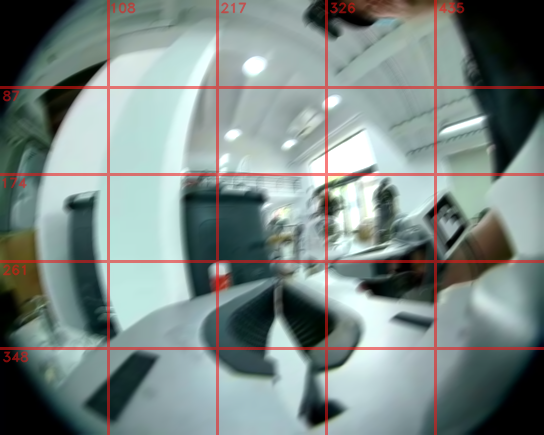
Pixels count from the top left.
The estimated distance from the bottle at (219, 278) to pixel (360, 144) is 633.7 cm.
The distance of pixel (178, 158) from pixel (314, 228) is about 116.9 cm.
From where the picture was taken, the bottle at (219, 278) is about 38.9 cm away.
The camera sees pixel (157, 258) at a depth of 23.3 cm.
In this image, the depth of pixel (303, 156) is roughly 645.2 cm.
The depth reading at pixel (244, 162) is 603.9 cm.
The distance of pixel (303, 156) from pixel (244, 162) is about 311.5 cm.
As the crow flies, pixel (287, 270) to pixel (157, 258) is 96.5 cm.
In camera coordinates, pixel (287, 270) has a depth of 104.2 cm.
